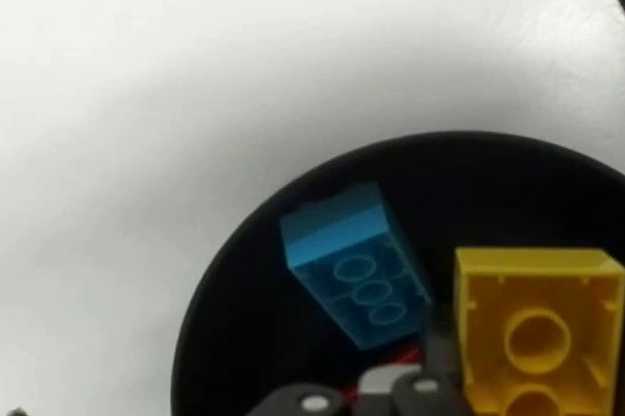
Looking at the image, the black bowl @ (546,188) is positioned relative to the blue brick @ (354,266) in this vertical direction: up.
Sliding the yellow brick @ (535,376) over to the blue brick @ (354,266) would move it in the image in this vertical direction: up.
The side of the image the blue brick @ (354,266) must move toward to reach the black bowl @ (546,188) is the right.
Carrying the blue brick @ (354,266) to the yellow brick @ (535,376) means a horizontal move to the right in the frame.
